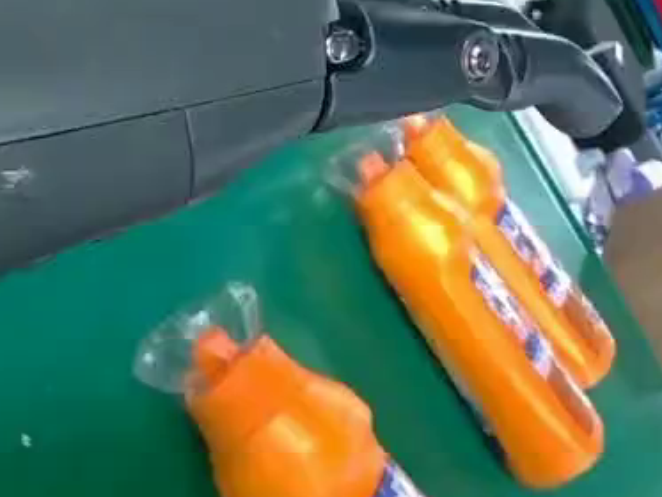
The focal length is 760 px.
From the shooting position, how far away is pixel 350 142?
55.6 centimetres

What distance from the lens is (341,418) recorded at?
13.33 inches

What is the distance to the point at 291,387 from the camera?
335 mm

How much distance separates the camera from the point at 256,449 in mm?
318

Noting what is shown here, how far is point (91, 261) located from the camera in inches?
13.71

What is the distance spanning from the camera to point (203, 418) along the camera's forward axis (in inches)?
13.08
